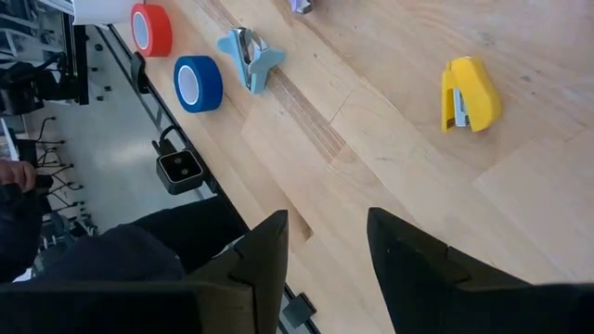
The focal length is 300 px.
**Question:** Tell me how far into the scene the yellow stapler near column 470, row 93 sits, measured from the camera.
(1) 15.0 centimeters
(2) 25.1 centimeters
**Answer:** 1

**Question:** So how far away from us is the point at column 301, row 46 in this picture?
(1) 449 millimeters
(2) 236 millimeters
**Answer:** 2

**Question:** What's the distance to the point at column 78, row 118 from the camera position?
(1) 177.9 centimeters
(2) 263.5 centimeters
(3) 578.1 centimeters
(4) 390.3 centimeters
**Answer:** 4

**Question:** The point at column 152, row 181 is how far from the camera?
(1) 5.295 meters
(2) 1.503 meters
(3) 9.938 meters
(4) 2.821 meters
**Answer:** 4

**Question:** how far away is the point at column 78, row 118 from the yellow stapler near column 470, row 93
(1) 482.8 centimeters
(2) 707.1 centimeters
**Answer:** 1

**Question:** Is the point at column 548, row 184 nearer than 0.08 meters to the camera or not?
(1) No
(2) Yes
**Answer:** 1

